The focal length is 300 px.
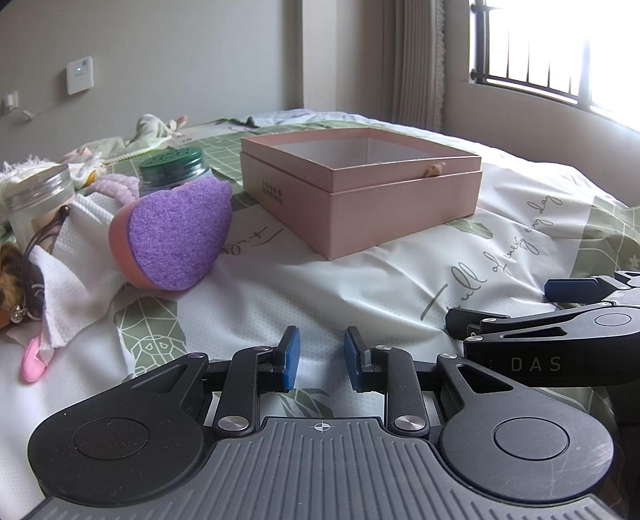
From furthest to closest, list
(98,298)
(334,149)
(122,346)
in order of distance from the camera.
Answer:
(334,149) > (98,298) > (122,346)

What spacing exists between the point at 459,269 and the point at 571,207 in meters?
0.213

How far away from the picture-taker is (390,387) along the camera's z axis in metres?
0.076

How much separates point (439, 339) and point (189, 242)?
168mm

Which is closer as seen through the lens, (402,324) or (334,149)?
(402,324)

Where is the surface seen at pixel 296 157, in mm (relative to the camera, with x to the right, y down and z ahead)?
(-20, -81, 220)

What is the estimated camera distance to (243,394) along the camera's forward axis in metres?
0.072

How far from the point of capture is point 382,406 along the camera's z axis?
11.8 centimetres

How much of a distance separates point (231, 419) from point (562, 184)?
61.9 centimetres

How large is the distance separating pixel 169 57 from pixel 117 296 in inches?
55.79

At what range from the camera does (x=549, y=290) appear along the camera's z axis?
0.188 metres

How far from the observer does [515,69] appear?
1.127 meters

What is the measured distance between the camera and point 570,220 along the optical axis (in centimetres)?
24.6

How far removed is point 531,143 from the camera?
1.189 m

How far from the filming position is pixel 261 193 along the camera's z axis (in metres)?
0.297

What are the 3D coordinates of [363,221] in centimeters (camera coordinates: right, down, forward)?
(3.0, -3.1, 21.5)

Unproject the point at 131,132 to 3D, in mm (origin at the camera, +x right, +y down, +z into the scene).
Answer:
(-894, -616, 1099)

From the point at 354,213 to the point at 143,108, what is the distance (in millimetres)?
1403

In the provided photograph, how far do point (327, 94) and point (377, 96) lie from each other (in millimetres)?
460

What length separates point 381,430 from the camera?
0.059 meters

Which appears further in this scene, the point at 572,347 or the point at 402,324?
the point at 402,324

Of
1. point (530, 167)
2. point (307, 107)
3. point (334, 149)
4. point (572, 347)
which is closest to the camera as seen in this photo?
point (572, 347)

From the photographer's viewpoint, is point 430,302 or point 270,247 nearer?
point 430,302
